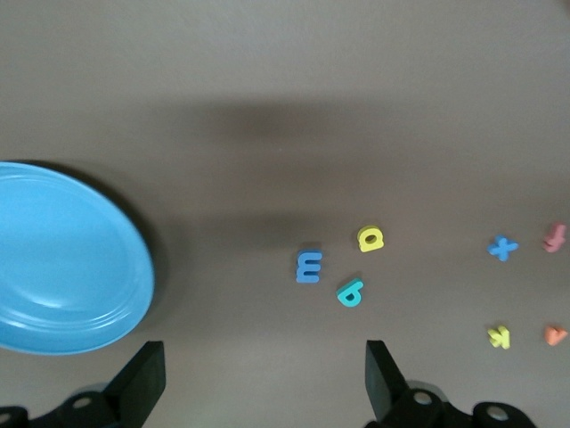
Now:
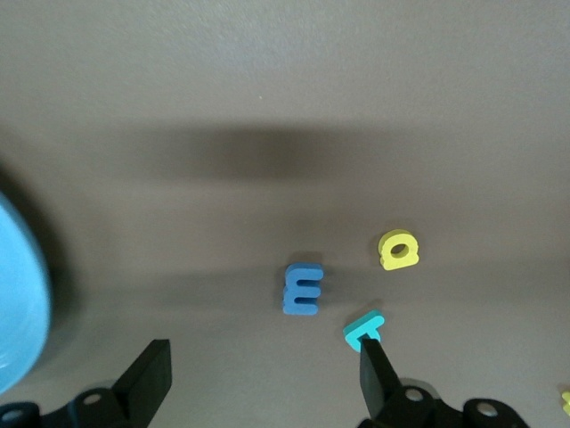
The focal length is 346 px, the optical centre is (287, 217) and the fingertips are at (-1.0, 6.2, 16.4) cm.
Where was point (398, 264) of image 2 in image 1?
[370, 248]
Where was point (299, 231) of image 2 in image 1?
[306, 229]
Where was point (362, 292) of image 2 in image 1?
[347, 267]
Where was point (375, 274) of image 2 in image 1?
[356, 254]
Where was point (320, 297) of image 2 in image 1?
[320, 270]
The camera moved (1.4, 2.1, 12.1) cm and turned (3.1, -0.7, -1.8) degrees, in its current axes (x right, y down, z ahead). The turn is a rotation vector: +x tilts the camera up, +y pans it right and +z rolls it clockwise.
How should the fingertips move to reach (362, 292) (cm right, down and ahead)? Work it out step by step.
In image 1: (347, 267)
Lens distortion: small
Corrected for the turn = (347, 267) rotated by (-3.1, 0.7, 1.8) degrees = (350, 288)
Shift in x = 350 - 362 = -12 px
Pixels from centre = 350 - 287 = 63 px
Depth = (focal length * move right - pixels from centre * move ahead) / shift = (346 * 1.4 - 63 * 12.1) / (-12) = (484.4 - 762.3) / (-12) = -277.9 / (-12) = 23.2 cm
Right of the camera = (x - centre x) * depth / focal length = (362 - 287) * 23.2 / 346 = 5.0 cm
Down from the camera = (y - centre y) * depth / focal length = (292 - 217) * 23.2 / 346 = 5.0 cm
From the fingertips = (right, down, depth) - fingertips = (5.0, 5.0, 23.2) - (-1.0, 6.2, 16.4) = (6.0, -1.2, 6.8) cm
Between the fingers? no
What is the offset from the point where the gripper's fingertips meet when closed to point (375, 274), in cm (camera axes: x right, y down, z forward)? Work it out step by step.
In image 1: (356, 254)
Lens distortion: small
Corrected for the turn = (356, 254) rotated by (-3.1, 0.7, 1.8) degrees = (359, 275)
Shift in x = 359 - 375 = -16 px
Pixels from centre = 359 - 287 = 72 px
Depth = (focal length * move right - pixels from centre * move ahead) / shift = (346 * 1.4 - 72 * 12.1) / (-16) = (484.4 - 871.2) / (-16) = -386.8 / (-16) = 24.2 cm
Right of the camera = (x - centre x) * depth / focal length = (375 - 287) * 24.2 / 346 = 6.2 cm
Down from the camera = (y - centre y) * depth / focal length = (274 - 217) * 24.2 / 346 = 4.0 cm
From the fingertips = (right, down, depth) - fingertips = (6.2, 4.0, 24.2) - (-1.0, 6.2, 16.4) = (7.2, -2.2, 7.8) cm
Between the fingers? no
